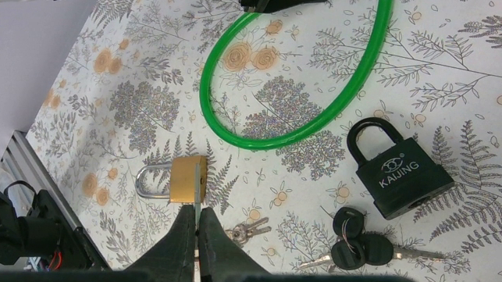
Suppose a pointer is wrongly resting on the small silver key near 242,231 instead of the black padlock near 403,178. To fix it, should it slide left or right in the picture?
Right.

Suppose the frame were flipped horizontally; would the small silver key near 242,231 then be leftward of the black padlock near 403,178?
No.

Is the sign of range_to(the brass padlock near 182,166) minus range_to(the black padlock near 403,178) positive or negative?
Positive.

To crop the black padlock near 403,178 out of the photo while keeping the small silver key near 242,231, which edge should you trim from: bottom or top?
Top.

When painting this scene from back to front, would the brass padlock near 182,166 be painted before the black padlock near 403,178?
Yes.

